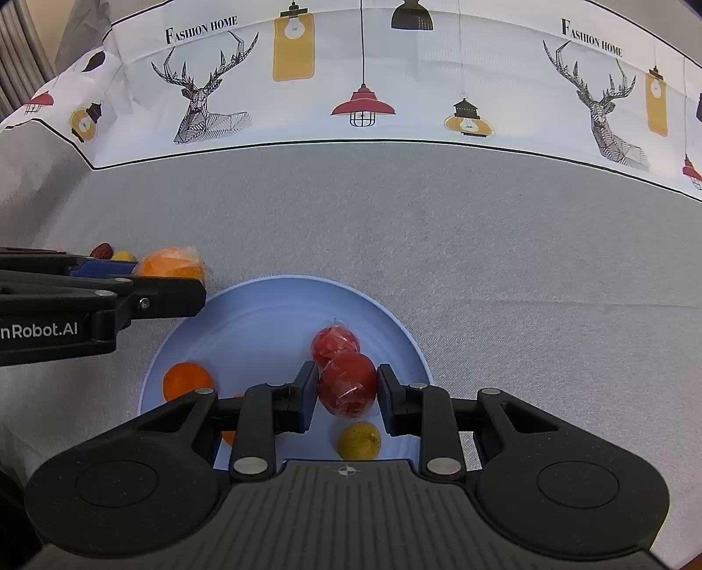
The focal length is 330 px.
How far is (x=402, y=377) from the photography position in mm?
203

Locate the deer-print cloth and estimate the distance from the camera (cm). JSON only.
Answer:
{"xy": [351, 87], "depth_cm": 37.9}

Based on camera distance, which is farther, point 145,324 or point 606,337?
point 145,324

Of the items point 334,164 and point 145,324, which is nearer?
point 145,324

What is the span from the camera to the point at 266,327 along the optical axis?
23.5 cm

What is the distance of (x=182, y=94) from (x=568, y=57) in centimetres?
60.4

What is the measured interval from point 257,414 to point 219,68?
1.693 feet

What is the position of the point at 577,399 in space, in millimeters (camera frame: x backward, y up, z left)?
(-193, -78, -170)

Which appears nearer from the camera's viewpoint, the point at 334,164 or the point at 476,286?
the point at 476,286

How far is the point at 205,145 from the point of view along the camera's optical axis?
37.9 centimetres

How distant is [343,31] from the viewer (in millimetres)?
347

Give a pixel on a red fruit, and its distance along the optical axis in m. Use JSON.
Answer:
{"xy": [348, 385], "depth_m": 0.133}

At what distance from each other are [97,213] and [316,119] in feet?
1.050

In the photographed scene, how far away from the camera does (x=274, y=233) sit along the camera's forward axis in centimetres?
29.2

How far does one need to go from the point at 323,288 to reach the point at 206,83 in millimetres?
415

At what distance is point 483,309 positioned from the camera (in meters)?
0.238

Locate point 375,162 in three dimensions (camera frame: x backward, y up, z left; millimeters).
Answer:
(-333, 142, -29)

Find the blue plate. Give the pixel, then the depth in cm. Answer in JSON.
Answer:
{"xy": [272, 315], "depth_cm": 23.8}

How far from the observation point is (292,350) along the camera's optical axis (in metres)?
0.227

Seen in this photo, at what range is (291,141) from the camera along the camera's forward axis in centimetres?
36.5
